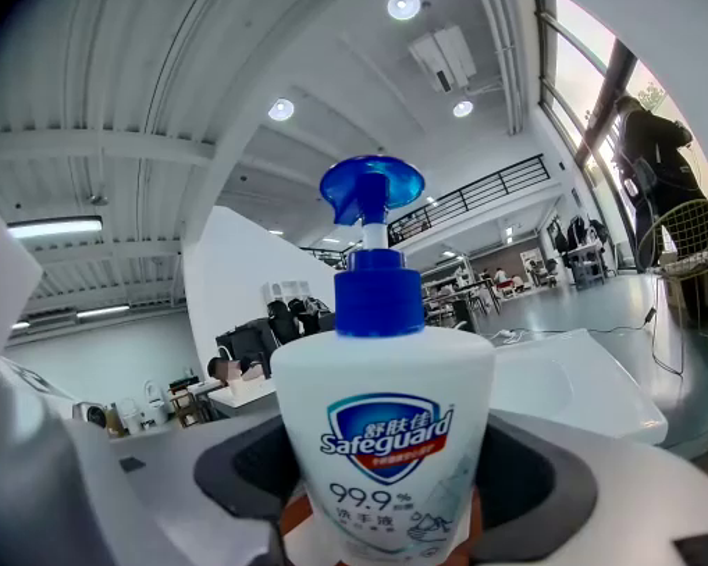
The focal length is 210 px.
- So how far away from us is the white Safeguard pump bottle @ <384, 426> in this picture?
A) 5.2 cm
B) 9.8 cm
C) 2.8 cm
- A) 5.2 cm
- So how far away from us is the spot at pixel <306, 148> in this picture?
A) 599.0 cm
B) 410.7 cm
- A) 599.0 cm
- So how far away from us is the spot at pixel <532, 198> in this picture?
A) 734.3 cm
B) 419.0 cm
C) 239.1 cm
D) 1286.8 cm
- B) 419.0 cm
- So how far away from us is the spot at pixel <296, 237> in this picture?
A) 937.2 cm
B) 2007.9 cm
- A) 937.2 cm
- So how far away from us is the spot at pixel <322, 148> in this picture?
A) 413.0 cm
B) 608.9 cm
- B) 608.9 cm
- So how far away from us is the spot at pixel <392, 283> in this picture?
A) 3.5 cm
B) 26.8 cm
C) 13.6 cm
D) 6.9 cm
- D) 6.9 cm
